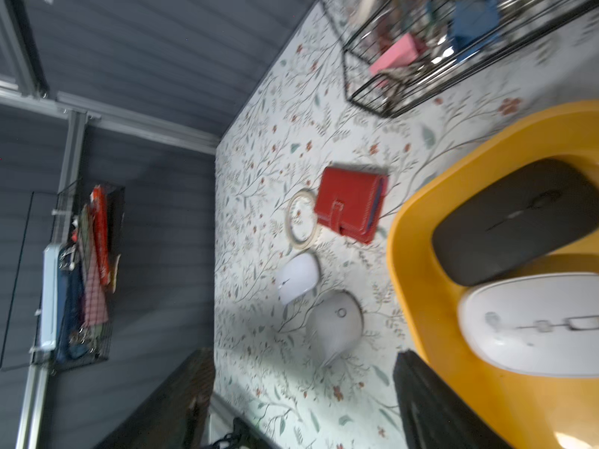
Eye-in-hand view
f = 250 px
the black mouse located at (518, 218) distance from viewpoint: 17.3 centimetres
far object point (152, 396) vs point (239, 369): point (239, 369)
point (44, 362) camera depth: 55.4 centimetres
point (112, 360) ↔ the black mouse located at (518, 218) distance: 83.2 centimetres
depth to point (112, 360): 63.8 centimetres
